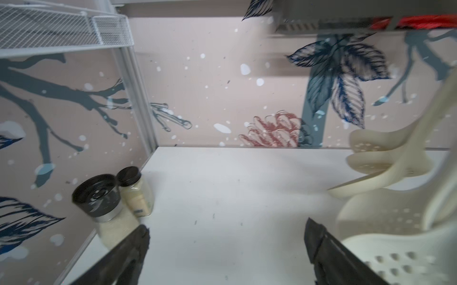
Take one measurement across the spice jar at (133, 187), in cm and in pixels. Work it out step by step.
Actual size ≈ 11.1 cm
Edges: (124, 168), (146, 215)
Size in the image = sqrt((146 - 124)^2 + (215 - 168)^2) = 52 px
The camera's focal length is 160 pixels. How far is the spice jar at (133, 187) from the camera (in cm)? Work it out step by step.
Distance from the camera = focal length * actual size / size in the image = 160 * 11.1 / 52 = 34.2 cm
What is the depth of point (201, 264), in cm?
28.2
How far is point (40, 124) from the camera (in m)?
0.29
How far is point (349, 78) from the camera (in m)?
0.50
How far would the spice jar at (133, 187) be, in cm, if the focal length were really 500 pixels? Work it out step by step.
Distance from the camera = focal length * actual size / size in the image = 500 * 11.1 / 52 = 106.7 cm
